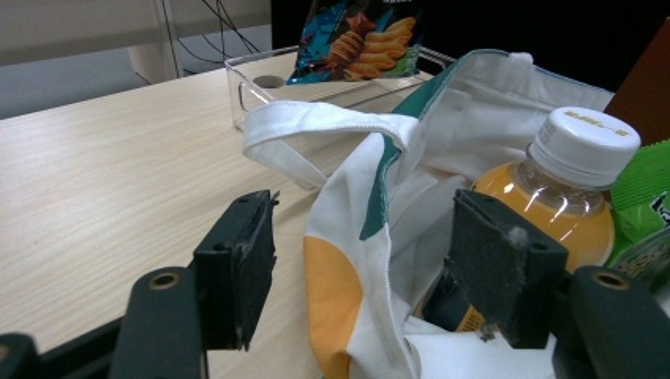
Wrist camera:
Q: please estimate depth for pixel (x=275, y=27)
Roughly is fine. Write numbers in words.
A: One hundred fifty centimetres.
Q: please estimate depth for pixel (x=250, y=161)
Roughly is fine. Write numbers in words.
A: Thirty-seven centimetres.
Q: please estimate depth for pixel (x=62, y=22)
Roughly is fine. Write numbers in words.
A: One hundred twenty-two centimetres.
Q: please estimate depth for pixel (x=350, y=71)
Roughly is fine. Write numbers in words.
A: Thirty-seven centimetres.
